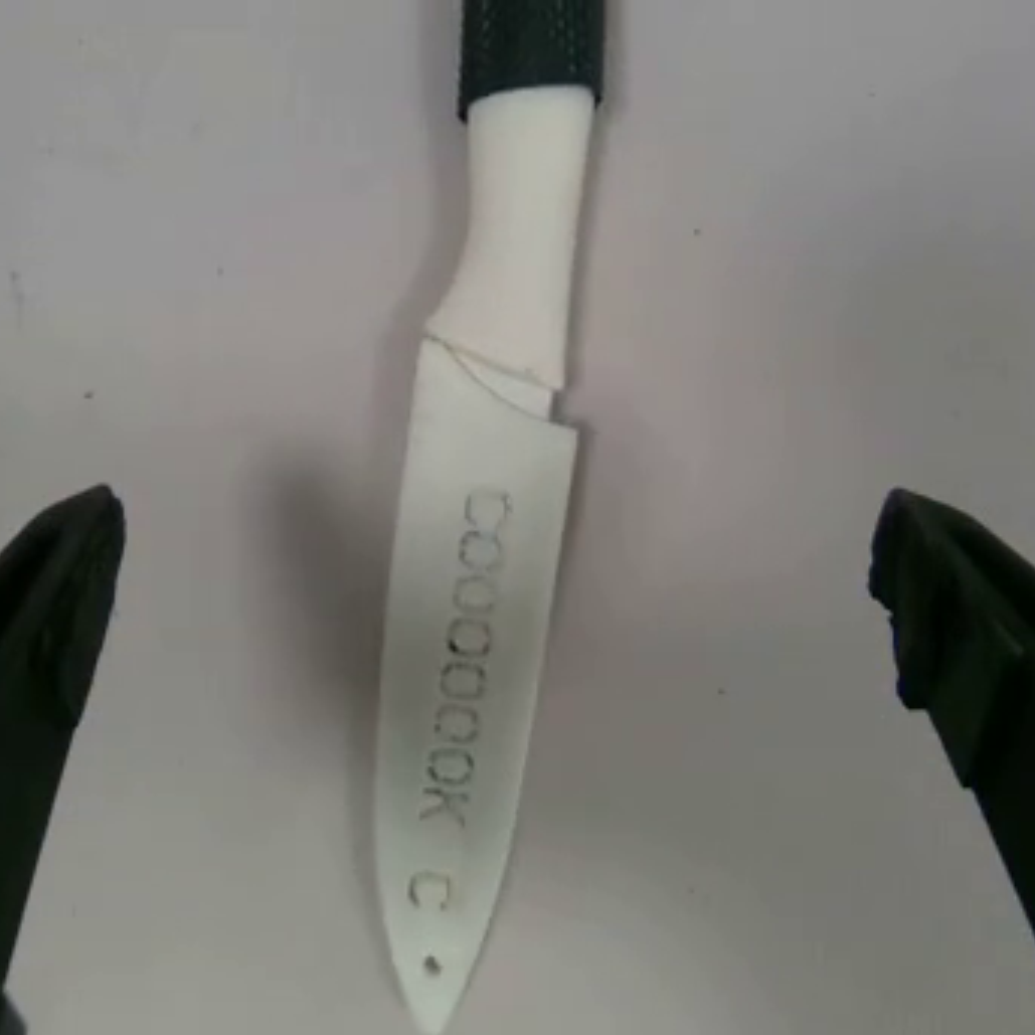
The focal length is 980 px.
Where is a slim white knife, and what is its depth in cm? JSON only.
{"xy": [490, 448], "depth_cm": 15.1}
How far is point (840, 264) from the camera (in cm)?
15.4
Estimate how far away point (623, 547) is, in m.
0.158
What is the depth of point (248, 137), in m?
0.155
